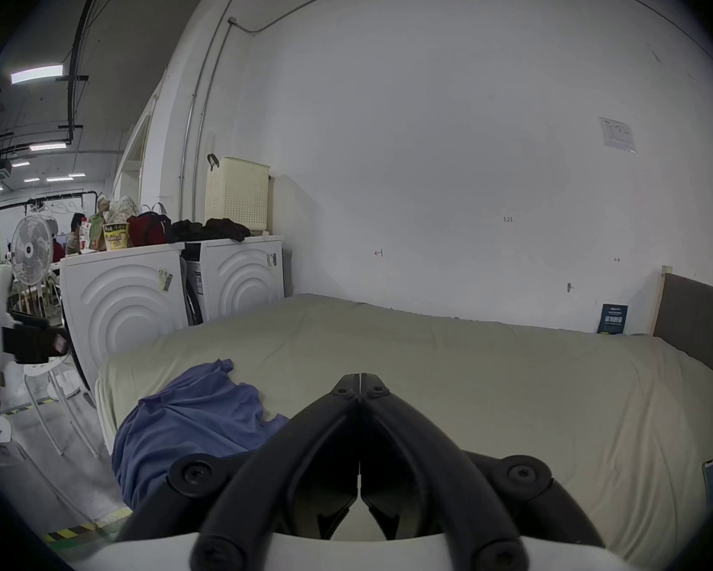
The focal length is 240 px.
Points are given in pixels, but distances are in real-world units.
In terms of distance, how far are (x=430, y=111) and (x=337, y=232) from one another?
0.857 metres

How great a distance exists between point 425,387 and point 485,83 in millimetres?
1387

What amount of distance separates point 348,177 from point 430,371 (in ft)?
3.646

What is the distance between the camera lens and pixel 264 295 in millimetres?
1321

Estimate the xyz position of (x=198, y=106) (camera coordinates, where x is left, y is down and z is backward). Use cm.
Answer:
(136.0, -150.0, -132.8)

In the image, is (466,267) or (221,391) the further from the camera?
(466,267)

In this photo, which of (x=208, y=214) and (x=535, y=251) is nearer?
(x=535, y=251)

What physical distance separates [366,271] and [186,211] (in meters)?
1.516

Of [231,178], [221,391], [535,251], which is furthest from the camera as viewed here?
[231,178]

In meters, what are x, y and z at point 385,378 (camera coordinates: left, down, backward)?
(-0.073, 0.235, -0.569)

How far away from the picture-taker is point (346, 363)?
0.645 meters

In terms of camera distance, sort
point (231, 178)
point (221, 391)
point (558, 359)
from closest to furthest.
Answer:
point (221, 391), point (558, 359), point (231, 178)

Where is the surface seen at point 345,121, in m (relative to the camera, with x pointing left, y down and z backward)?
(0.070, -0.981, -1.205)

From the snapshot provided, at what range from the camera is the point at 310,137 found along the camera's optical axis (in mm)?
1343

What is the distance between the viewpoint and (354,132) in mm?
1194

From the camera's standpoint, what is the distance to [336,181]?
1309mm

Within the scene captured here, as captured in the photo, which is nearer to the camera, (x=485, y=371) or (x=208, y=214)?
(x=485, y=371)

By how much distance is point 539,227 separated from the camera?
2.769ft

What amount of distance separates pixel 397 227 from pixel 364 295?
1.386 ft

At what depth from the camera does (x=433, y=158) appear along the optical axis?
3.355ft

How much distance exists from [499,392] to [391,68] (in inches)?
64.17

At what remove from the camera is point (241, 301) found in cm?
116.9

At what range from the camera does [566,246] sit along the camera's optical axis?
792mm
